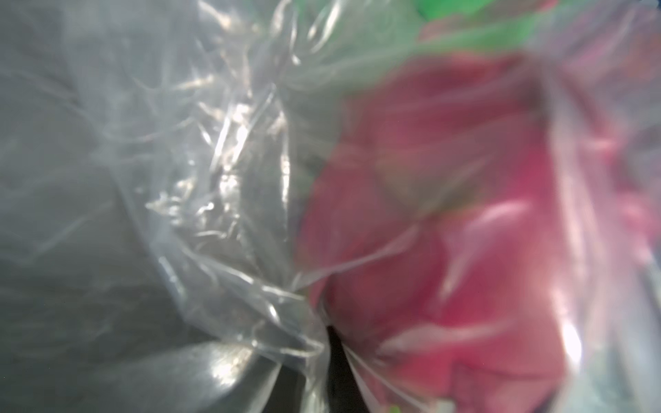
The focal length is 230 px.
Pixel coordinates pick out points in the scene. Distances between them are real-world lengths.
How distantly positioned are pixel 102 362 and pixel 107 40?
0.259 feet

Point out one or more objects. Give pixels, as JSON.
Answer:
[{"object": "blurred zip-top bag", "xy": [214, 171]}]

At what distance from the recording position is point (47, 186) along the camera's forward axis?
2.12 inches

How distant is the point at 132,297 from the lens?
0.211 feet

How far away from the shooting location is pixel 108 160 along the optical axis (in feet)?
0.198

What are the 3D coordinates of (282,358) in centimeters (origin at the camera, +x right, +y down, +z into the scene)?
(-1.4, 5.4, 8.9)

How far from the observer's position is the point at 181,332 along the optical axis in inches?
2.83

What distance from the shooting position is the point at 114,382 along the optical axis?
6.1cm

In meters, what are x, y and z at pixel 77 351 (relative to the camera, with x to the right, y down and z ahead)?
(-0.060, 0.034, 0.057)

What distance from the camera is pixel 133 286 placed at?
64mm

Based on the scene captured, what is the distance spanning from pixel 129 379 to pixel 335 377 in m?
0.057

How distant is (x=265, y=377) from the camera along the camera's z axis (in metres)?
0.089

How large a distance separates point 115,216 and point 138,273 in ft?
0.052

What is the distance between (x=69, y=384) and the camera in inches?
2.20
